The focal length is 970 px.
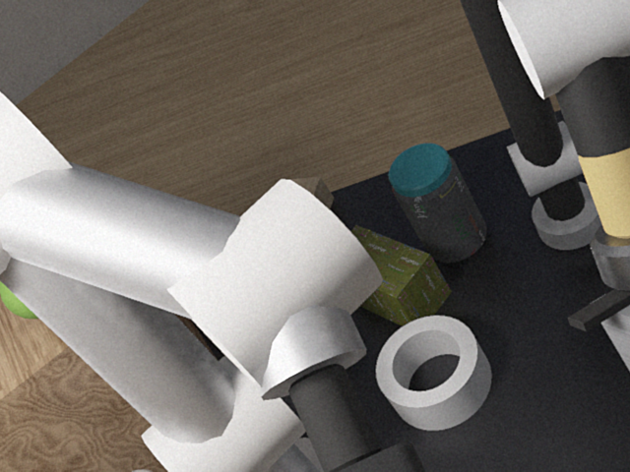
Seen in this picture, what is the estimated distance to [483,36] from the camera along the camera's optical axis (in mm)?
840

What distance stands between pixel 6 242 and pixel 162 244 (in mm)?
121

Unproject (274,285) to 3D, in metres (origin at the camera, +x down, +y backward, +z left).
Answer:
(0.033, -0.645, 0.027)

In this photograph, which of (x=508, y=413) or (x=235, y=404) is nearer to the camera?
(x=235, y=404)

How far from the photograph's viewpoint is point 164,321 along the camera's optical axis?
0.81 m

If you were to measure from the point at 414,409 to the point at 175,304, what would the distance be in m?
0.39

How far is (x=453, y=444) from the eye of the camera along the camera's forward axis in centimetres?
99.8

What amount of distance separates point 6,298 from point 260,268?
0.42 metres

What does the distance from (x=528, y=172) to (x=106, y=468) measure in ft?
1.81

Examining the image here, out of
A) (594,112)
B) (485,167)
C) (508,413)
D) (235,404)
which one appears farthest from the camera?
(485,167)

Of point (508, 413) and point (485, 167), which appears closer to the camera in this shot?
point (508, 413)

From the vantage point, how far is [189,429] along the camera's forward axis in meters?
0.85

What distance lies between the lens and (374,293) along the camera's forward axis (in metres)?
1.10

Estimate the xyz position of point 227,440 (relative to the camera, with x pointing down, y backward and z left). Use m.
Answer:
(0.181, -0.863, 0.077)

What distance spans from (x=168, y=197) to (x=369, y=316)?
1.663 ft

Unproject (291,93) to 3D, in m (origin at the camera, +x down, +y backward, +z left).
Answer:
(-0.404, -2.767, 0.066)

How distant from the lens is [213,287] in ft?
2.12

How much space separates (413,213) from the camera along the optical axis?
1096 millimetres

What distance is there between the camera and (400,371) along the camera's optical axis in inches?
41.47

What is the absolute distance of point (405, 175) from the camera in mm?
1083

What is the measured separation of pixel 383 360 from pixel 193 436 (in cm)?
26.6

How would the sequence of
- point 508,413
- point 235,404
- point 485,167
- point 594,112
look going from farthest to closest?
point 485,167 > point 508,413 > point 235,404 > point 594,112
